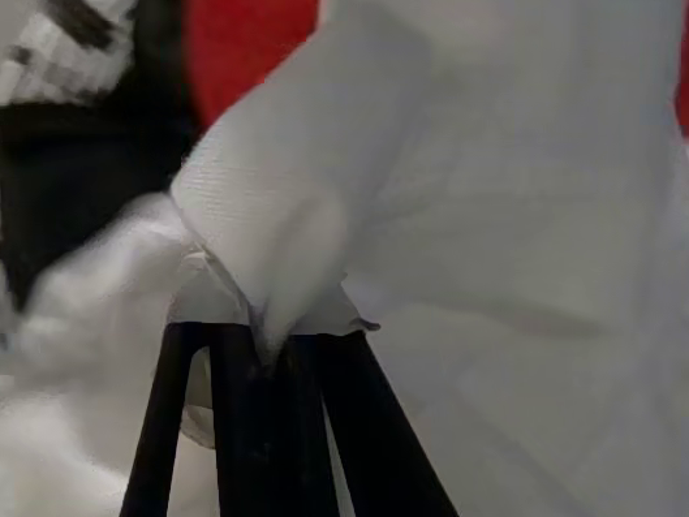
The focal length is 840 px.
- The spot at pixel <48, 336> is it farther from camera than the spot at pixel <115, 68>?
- no
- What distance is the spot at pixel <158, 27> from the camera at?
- I'd say 31.3 centimetres.
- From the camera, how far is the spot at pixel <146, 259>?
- About 22.5 centimetres from the camera.
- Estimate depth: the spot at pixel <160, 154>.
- Approximately 30.6 centimetres.
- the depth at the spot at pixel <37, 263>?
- Around 30.5 centimetres.
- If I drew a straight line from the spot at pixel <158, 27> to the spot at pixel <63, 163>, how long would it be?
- roughly 6.2 centimetres
